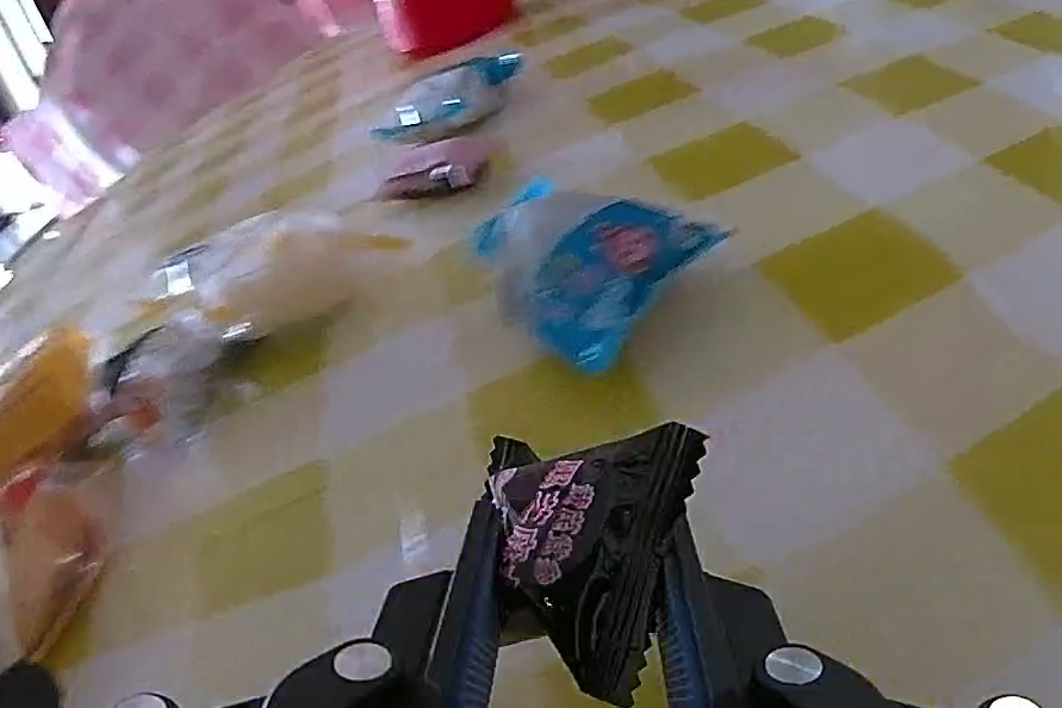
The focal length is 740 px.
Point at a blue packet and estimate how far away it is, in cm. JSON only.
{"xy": [585, 268], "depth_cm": 23.2}
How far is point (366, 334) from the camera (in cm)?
31.0
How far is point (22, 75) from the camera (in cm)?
222.4
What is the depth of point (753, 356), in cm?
22.4
